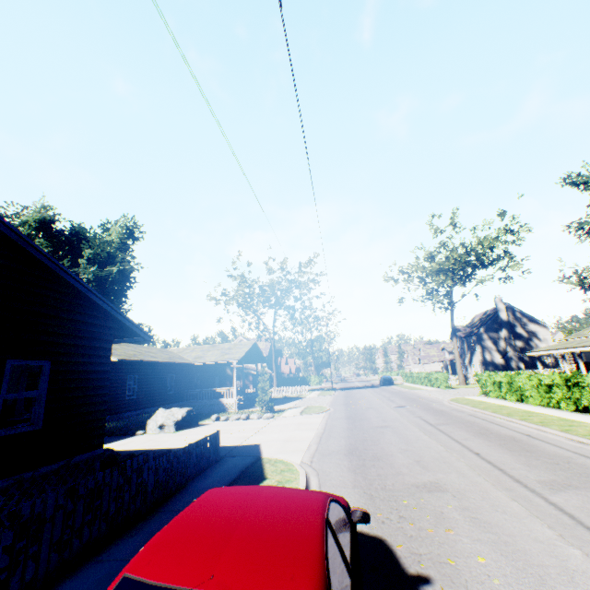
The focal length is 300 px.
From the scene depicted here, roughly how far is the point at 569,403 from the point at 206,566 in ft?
63.8

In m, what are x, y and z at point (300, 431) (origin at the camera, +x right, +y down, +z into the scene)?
(0.25, 6.74, 14.52)

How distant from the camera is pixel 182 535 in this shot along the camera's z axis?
7.46 feet

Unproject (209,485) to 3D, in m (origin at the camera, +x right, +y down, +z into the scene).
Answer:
(-2.29, 5.10, 7.91)

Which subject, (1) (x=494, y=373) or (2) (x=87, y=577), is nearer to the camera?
(2) (x=87, y=577)

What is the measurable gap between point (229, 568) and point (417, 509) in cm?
561

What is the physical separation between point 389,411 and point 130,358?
57.4ft

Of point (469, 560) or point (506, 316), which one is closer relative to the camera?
point (469, 560)

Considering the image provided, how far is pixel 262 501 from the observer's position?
281 cm

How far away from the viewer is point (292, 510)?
2654 millimetres

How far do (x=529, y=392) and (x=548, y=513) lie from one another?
15.7m

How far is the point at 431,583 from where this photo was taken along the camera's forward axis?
3.94 meters

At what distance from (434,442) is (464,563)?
735 cm

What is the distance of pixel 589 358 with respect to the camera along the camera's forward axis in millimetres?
32125

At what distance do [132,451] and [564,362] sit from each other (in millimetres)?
37201

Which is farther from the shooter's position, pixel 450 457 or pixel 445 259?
pixel 445 259

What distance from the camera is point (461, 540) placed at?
4816mm

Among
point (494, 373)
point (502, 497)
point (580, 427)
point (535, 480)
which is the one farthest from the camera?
point (494, 373)

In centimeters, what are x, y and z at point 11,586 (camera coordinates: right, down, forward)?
(-374, 385, 389)

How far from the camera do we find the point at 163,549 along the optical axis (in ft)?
6.97

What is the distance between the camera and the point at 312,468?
29.3 feet

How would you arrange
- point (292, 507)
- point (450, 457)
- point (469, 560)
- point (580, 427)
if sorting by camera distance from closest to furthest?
1. point (292, 507)
2. point (469, 560)
3. point (450, 457)
4. point (580, 427)

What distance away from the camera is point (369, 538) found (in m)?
5.07
